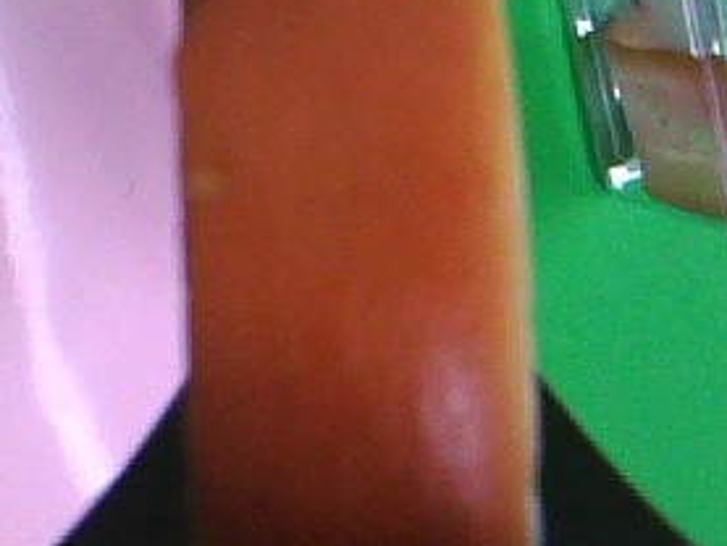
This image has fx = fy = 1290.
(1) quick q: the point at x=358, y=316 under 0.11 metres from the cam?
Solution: Yep.
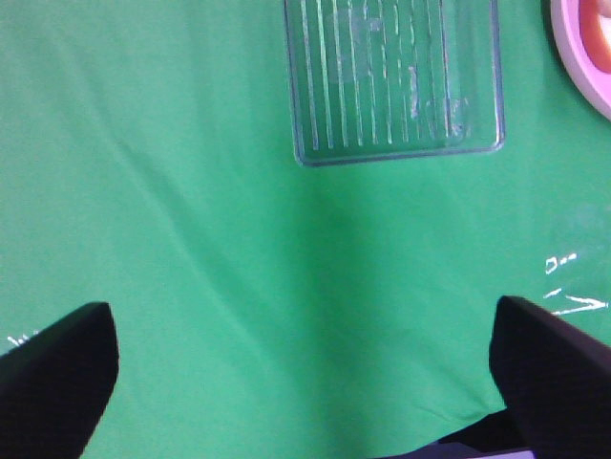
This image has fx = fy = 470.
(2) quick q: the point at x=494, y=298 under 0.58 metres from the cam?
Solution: Yep.
